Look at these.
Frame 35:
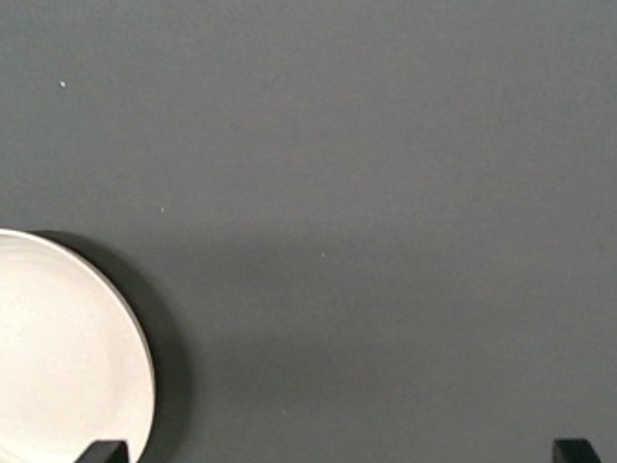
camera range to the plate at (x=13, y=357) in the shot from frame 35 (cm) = 52.6
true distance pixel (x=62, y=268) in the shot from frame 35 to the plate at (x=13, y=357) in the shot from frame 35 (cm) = 8.6
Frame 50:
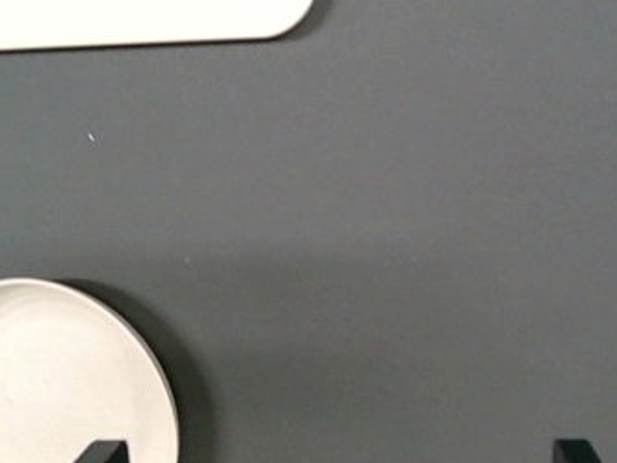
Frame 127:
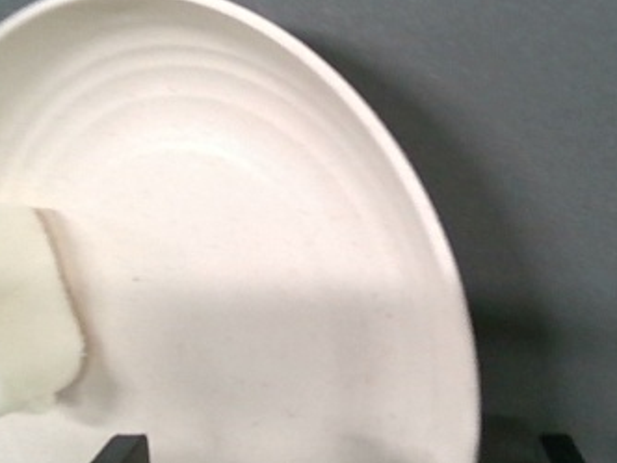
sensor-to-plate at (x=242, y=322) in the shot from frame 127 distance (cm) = 20.8
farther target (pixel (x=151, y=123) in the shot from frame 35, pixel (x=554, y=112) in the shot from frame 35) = pixel (x=151, y=123) in the shot from frame 35
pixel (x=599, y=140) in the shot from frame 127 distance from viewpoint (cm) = 16.0
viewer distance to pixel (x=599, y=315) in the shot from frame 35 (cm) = 40.4
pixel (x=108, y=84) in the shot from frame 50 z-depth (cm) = 46.6
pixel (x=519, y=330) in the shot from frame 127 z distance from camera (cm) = 17.5
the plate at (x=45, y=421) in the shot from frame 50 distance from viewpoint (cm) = 53.6
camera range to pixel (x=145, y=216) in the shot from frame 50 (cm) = 47.9
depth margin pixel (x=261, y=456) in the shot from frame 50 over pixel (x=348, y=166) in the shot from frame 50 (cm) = 6.5
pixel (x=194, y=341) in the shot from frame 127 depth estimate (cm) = 21.7
